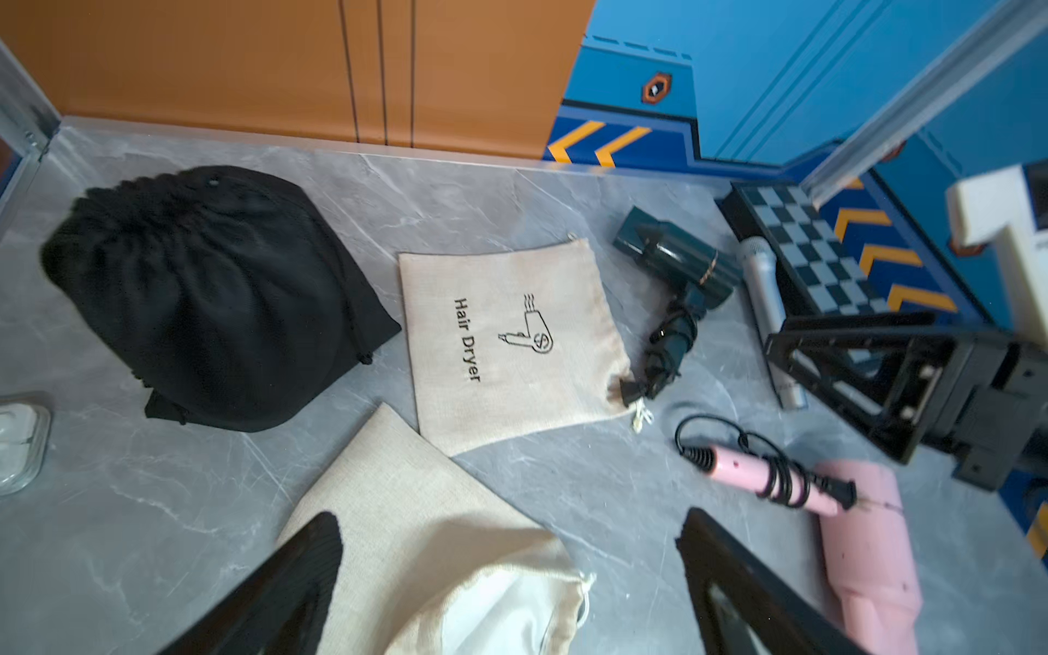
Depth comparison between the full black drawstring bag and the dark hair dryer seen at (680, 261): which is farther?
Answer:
The dark hair dryer is farther.
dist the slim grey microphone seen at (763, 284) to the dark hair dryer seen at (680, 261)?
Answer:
Looks like 15 cm.
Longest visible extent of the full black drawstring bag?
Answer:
Estimated 17 cm.
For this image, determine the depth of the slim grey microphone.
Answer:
Around 51 cm.
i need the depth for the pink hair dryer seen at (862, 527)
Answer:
About 35 cm from the camera.
